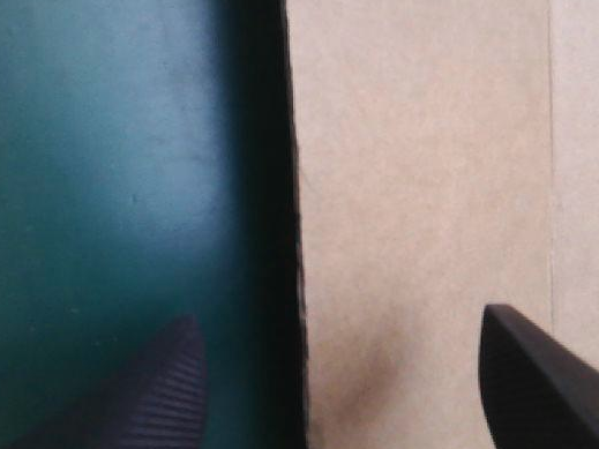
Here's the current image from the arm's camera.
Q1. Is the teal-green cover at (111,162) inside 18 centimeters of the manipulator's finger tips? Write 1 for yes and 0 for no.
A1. 1

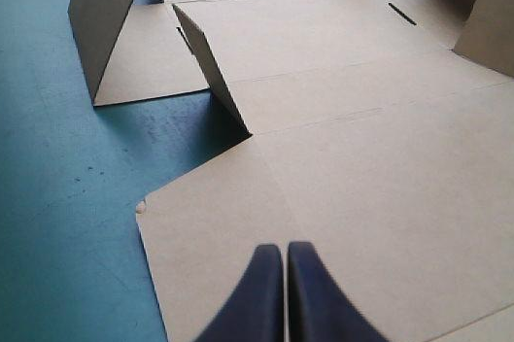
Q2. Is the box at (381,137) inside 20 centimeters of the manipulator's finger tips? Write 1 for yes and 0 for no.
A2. 0

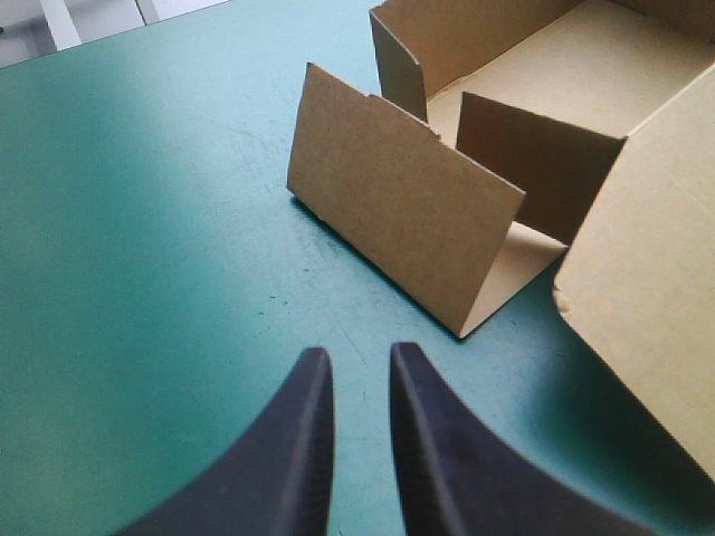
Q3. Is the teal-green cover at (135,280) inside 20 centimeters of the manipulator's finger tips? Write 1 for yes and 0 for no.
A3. 0

